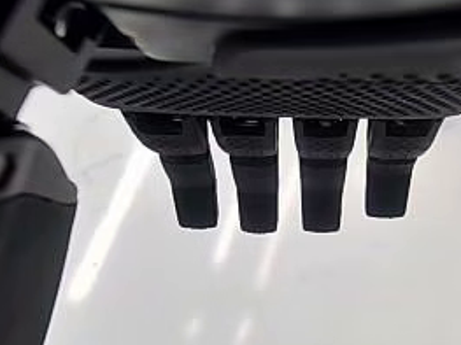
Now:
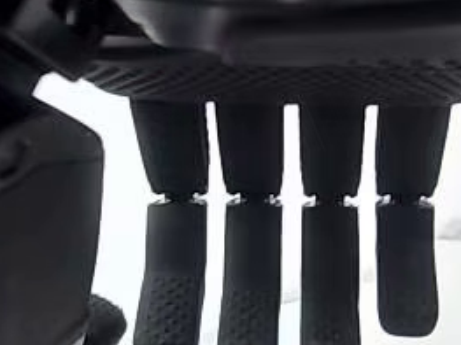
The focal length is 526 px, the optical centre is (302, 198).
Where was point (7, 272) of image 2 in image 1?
on the gripper
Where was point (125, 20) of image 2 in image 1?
on the gripper
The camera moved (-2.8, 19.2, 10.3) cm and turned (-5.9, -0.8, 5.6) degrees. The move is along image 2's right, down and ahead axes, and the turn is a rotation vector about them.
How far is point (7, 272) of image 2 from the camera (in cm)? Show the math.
Same point in image 1: it moves with the camera, so can't triangulate
Depth by eye: about 7.3 cm
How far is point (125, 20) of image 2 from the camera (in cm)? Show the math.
Same point in image 1: it moves with the camera, so can't triangulate
Depth by eye: about 7.0 cm
